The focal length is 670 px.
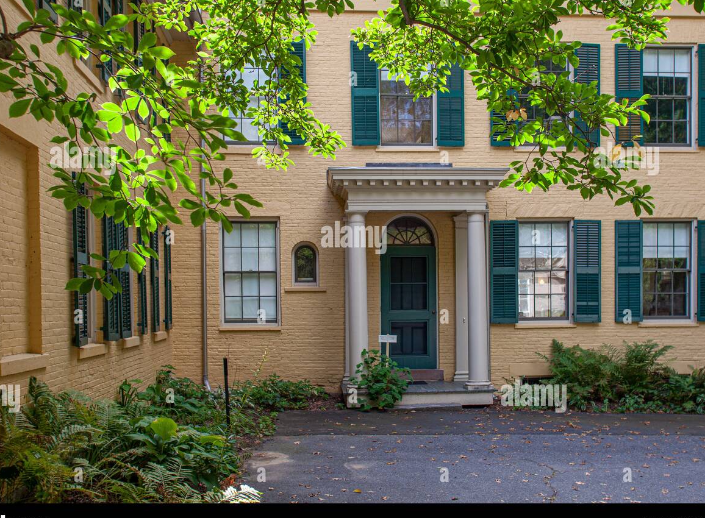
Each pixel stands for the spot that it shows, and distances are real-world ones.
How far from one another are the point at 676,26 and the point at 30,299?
13.1 metres

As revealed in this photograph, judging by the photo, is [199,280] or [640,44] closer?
[640,44]

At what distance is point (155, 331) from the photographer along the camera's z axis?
11.8 metres

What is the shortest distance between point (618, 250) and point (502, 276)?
2407 mm

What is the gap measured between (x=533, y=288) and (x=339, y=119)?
5.20 metres

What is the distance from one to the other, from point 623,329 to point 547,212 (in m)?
2.82

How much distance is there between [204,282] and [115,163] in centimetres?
901

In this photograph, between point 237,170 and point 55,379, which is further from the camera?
point 237,170

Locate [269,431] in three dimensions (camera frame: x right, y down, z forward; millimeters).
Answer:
(-1250, 2607, 10131)

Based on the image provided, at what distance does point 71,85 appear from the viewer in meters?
8.25

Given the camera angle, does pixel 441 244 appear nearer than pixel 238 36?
No

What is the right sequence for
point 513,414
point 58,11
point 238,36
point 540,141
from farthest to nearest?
1. point 513,414
2. point 238,36
3. point 540,141
4. point 58,11

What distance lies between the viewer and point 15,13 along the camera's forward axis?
6.52 meters

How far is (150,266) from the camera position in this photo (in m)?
11.5

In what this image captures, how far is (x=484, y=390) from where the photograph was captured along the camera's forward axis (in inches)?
491

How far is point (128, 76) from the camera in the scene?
13.8ft

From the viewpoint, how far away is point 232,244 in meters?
13.5

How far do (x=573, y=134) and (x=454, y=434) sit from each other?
5502mm

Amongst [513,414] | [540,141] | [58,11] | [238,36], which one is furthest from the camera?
[513,414]

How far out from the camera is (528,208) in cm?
1353

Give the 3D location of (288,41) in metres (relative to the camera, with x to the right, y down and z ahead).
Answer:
(-0.84, -2.85, 8.82)

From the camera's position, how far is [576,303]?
1344 centimetres

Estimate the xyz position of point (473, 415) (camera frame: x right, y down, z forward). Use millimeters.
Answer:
(2124, 2744, 11740)
